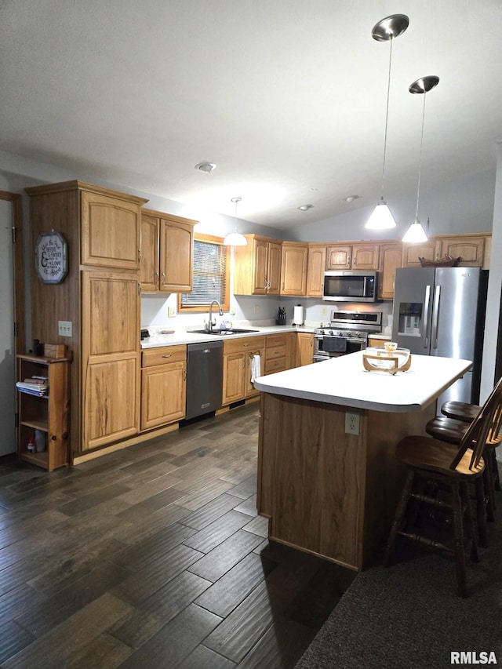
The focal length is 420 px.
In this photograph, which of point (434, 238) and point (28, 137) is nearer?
point (28, 137)

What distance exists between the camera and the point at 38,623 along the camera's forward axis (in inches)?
67.0

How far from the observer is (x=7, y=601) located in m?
1.82

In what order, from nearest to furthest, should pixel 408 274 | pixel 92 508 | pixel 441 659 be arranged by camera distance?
pixel 441 659, pixel 92 508, pixel 408 274

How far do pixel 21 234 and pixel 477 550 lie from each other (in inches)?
146

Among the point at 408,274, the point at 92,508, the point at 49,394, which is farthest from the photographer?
the point at 408,274

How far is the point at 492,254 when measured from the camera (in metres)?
4.31

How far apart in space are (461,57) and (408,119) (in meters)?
0.77

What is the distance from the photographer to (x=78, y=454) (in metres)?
3.30

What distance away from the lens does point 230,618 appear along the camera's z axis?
175 centimetres

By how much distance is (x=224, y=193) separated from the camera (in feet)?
15.4

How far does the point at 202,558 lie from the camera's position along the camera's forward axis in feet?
7.09

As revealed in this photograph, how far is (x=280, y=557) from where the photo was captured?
7.17ft

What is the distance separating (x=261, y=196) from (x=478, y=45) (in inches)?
106

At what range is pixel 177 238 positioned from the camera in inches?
168

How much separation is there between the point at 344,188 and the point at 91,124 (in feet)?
10.2

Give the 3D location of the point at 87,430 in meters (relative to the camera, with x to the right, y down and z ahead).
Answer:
(-1.26, 0.74, 3.26)

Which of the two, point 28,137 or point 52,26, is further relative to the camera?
point 28,137

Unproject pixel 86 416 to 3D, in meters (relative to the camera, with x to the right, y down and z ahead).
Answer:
(-1.26, 0.63, 3.25)

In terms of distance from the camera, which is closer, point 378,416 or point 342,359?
point 378,416

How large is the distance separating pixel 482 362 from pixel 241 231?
3.38 m

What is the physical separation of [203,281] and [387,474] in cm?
359

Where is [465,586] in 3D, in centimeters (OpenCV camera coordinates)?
(96, 113, 189)
